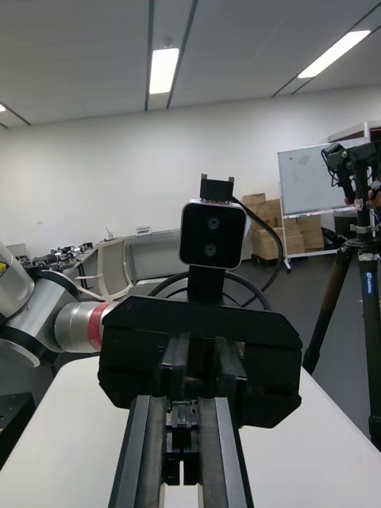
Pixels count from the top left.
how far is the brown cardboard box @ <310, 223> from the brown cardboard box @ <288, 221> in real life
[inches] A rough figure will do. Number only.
15
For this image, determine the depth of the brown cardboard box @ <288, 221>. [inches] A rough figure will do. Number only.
187
